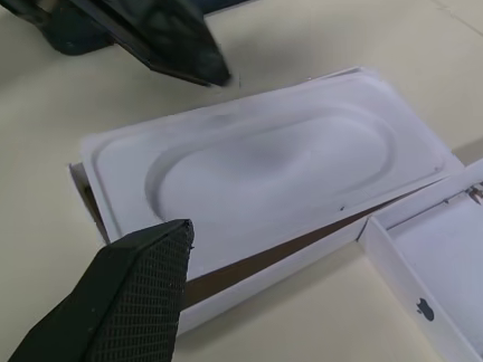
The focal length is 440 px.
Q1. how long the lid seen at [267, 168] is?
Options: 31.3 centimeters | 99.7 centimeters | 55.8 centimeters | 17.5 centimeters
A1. 17.5 centimeters

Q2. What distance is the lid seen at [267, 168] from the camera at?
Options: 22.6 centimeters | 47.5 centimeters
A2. 22.6 centimeters

